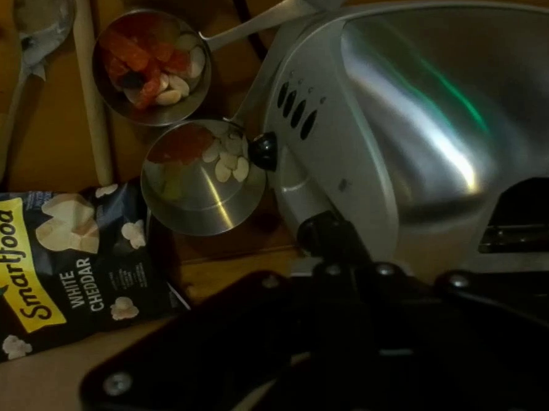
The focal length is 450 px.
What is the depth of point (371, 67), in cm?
22.2
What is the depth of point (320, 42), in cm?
25.3
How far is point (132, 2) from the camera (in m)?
0.276
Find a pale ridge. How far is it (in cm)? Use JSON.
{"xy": [302, 192], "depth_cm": 25.6}
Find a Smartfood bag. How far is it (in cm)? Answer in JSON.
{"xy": [36, 276], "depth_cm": 30.4}
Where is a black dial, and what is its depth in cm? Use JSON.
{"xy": [263, 152], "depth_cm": 27.1}
